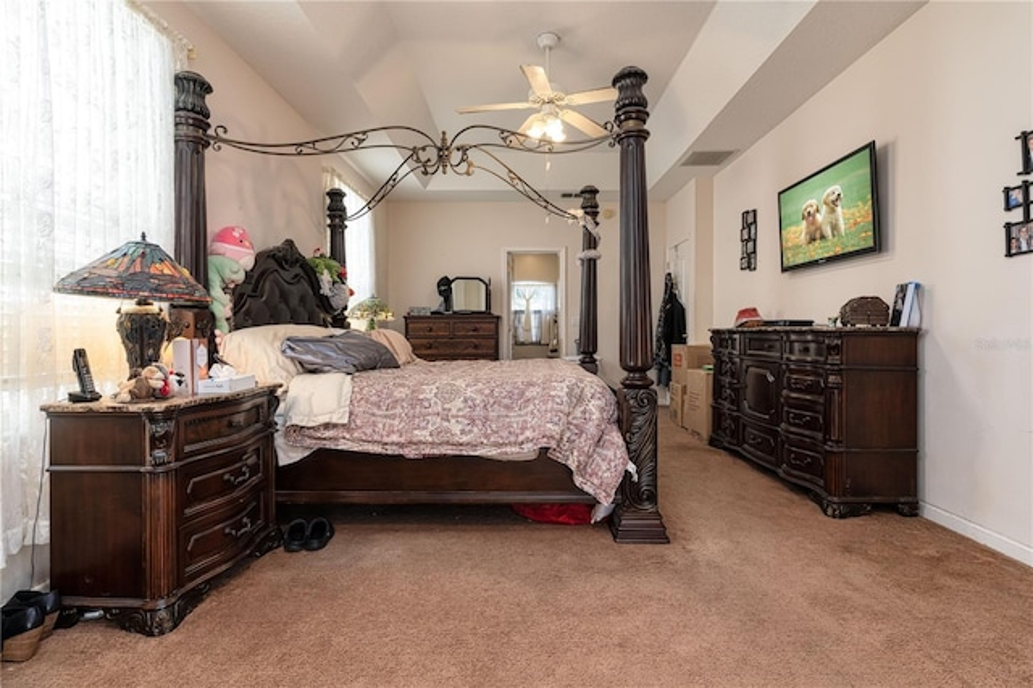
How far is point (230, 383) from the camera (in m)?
1.943
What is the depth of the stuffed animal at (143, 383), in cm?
173.8
